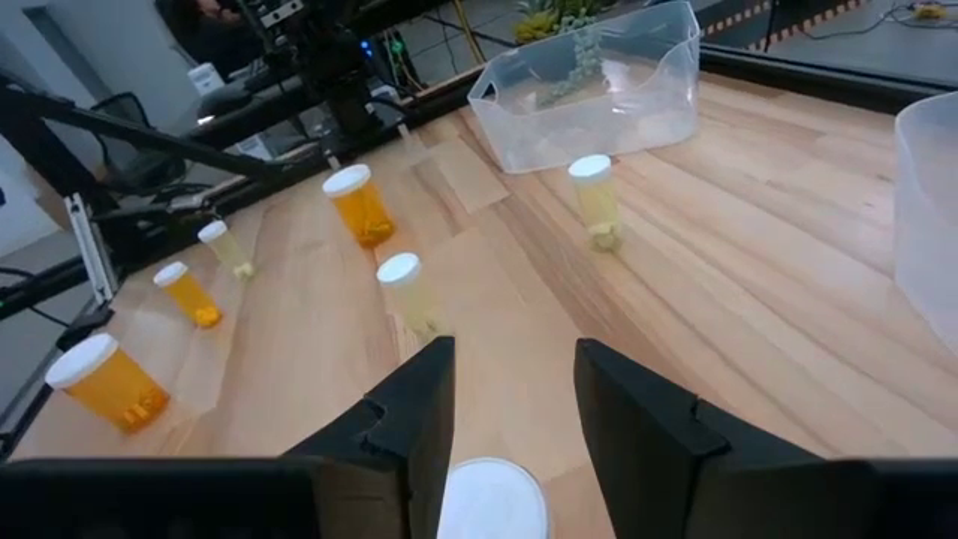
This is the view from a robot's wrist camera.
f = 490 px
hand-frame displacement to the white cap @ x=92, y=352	Left by 27.9 cm; down by 11.5 cm; forward by 19.7 cm
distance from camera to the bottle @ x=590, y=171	29.9 cm
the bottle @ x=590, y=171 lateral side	Right
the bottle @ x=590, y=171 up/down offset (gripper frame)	Up by 0.8 cm
